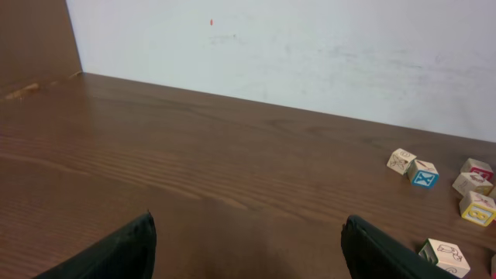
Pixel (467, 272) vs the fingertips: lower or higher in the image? lower
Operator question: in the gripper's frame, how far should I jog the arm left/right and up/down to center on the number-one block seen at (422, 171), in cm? right 27.1, down 14.4
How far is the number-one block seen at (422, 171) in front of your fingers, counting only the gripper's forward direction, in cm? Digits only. 25.9
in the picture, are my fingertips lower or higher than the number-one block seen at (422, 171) lower
